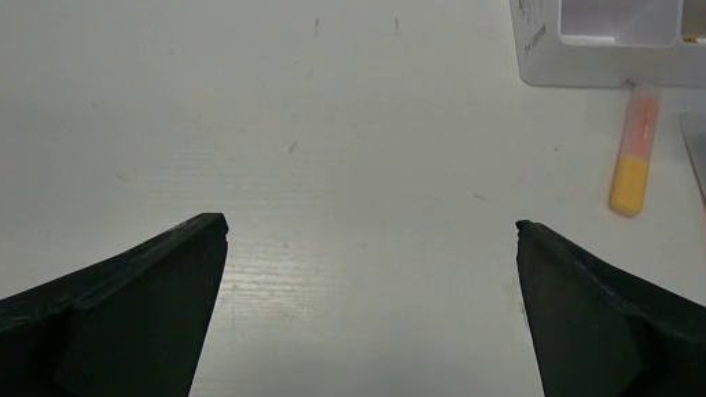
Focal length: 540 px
Measured only along the gripper's pointing direction, how far away from the fingertips is the peach-and-yellow highlighter at 635,151?
Answer: 19.8 centimeters
does the gripper need to shift right to line up with the peach-and-yellow highlighter at 635,151
(yes/no)
Answer: yes
